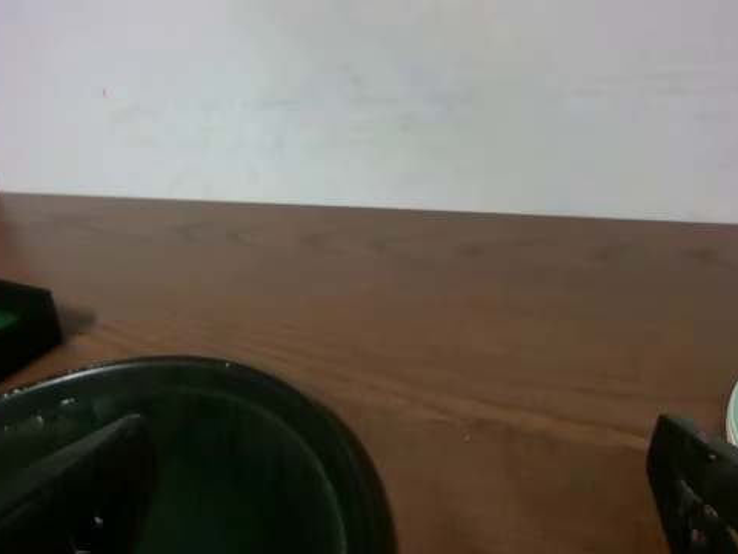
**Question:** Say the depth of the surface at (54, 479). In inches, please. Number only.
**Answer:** 2.8

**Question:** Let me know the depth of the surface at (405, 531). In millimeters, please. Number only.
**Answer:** 265

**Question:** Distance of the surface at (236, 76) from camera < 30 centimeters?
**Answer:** No.

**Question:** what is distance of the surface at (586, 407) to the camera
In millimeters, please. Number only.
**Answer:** 322

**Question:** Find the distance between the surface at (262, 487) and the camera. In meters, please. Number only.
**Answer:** 0.298

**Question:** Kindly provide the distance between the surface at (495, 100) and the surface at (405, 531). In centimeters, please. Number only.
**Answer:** 45.1

